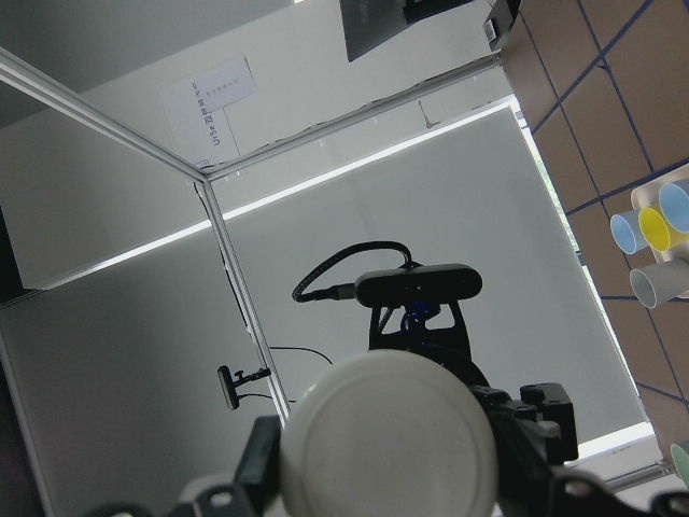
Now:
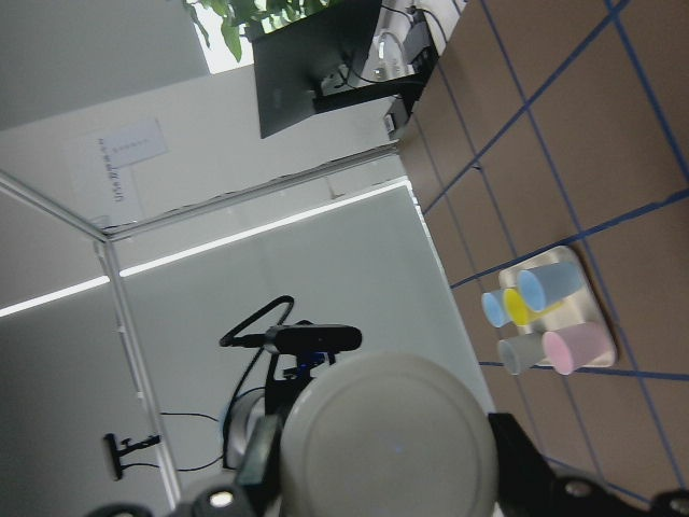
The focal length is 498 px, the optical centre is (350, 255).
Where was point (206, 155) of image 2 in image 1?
[295, 91]
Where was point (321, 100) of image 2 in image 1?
[412, 8]
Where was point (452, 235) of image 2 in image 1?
[569, 153]
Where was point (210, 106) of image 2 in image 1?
[296, 37]
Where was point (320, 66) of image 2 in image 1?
out of view
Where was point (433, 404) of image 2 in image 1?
moved
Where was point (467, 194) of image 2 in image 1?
[590, 101]
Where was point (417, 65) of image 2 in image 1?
out of view
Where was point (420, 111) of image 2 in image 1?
[529, 7]
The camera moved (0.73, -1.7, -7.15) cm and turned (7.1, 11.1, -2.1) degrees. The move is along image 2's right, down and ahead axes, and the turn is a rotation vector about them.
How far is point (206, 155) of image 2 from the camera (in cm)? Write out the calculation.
Same point in image 1: (295, 91)
Lens distortion: small
Corrected for the turn = (295, 91) rotated by (-7.1, -11.1, 2.1) degrees = (202, 148)
Parallax in y = 148 - 155 = -7 px, too small to triangulate
Depth ≈ 234.4 cm
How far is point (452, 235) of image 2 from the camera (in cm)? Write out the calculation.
Same point in image 1: (569, 153)
Lens distortion: small
Corrected for the turn = (569, 153) rotated by (-7.1, -11.1, 2.1) degrees = (461, 226)
Parallax in x = 461 - 452 = 9 px, too small to triangulate
Depth ≈ 118.5 cm
